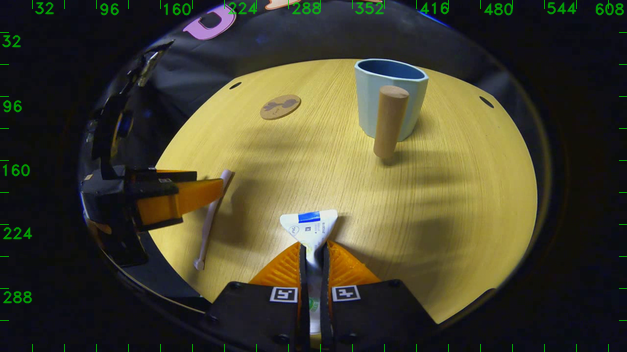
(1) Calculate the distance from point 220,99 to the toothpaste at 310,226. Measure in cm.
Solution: I'd say 54.3 centimetres.
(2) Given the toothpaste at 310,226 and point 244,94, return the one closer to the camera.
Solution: The toothpaste at 310,226 is nearer.
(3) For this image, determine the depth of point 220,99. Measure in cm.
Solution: Around 39.6 centimetres.
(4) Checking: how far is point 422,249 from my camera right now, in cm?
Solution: I'd estimate 11.2 centimetres.
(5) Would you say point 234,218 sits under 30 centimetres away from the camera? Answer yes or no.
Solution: Yes.
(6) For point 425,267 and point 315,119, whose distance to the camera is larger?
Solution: Point 315,119 is the more distant one.
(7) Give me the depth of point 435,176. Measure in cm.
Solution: It's roughly 14.0 centimetres from the lens.
